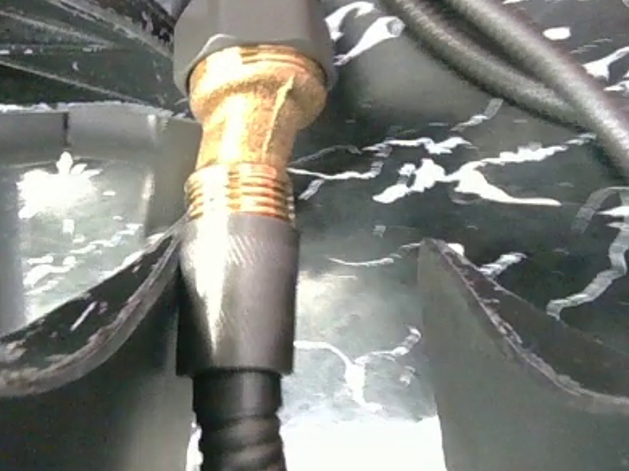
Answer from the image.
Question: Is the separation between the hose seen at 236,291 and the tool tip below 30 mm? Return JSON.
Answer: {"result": false}

